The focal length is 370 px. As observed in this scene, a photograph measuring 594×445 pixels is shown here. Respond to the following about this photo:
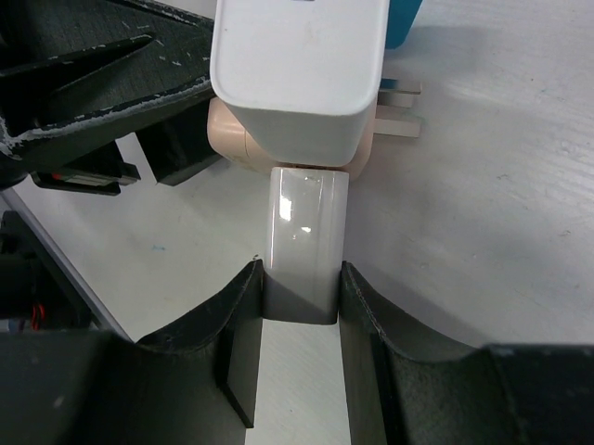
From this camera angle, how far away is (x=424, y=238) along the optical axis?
6.24 inches

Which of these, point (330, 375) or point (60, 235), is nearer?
point (330, 375)

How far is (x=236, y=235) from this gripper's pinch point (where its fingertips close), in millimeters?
84

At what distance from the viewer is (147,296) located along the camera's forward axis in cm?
27.4

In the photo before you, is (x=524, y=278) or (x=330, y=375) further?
(x=330, y=375)

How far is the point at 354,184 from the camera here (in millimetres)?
178

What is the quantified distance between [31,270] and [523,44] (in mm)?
413

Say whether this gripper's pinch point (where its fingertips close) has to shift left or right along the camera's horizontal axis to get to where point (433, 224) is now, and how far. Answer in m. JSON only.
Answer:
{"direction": "right", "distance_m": 0.057}

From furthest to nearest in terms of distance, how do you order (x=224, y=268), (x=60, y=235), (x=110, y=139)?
1. (x=60, y=235)
2. (x=224, y=268)
3. (x=110, y=139)

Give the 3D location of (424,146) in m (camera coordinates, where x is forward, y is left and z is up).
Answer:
(0.158, -0.052, 0.036)

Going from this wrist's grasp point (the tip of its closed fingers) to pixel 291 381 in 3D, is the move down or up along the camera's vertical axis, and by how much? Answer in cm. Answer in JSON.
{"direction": "down", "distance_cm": 6.6}

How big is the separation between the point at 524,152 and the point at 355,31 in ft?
0.327

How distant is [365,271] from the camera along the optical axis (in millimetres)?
174

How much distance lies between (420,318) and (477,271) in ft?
0.105

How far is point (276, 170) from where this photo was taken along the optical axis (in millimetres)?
130

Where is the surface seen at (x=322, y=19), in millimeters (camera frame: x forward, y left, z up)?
(71, -4, 41)

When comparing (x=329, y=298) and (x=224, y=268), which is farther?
(x=224, y=268)

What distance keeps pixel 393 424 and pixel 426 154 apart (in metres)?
0.121

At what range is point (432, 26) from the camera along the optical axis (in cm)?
15.6

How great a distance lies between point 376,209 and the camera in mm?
171

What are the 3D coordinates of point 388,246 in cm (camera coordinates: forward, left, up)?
(16.8, -3.9, -0.8)

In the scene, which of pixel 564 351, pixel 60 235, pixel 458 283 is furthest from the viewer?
pixel 60 235

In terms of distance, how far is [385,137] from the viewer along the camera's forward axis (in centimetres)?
16.8

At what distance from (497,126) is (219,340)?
132mm

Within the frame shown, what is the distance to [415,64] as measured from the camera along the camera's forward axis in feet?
0.526

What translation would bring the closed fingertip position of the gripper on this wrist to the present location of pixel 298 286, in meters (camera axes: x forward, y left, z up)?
(-0.018, 0.001, -0.003)
